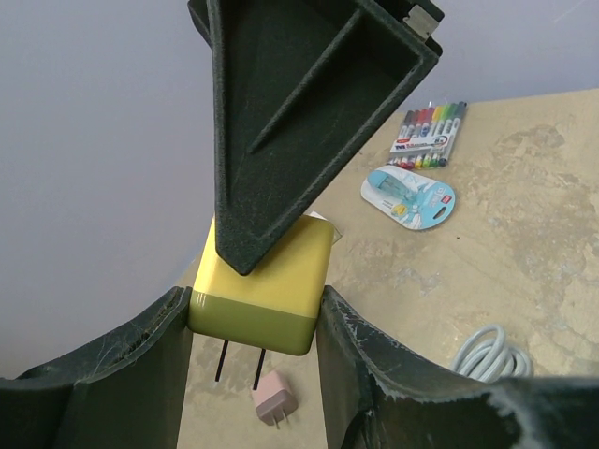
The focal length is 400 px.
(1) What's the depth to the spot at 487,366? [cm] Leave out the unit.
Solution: 36.5
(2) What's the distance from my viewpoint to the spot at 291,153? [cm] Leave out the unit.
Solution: 11.8
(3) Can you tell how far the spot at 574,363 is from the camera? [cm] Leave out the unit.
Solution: 35.6
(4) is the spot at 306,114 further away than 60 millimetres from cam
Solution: Yes.
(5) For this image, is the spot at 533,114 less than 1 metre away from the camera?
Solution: Yes.
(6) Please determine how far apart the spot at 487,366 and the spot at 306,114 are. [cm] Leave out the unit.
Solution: 33.6
